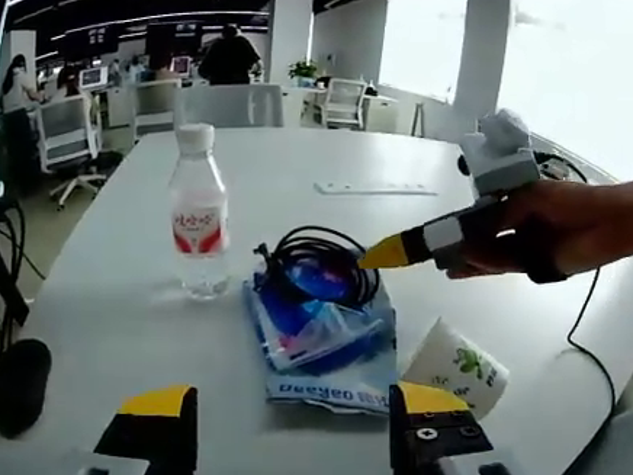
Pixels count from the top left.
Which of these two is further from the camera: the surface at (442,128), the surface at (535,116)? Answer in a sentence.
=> Of the pair the surface at (442,128) and the surface at (535,116), the one farther out is the surface at (442,128).
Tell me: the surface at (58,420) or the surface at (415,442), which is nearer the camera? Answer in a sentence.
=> Of the two, the surface at (58,420) and the surface at (415,442), the one nearest the camera is the surface at (415,442).
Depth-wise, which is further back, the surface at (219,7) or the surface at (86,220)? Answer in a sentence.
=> Of the surface at (219,7) and the surface at (86,220), the one farther from the camera is the surface at (219,7).
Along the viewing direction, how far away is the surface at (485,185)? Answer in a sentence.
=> The picture puts the surface at (485,185) at a depth of 0.228 m.
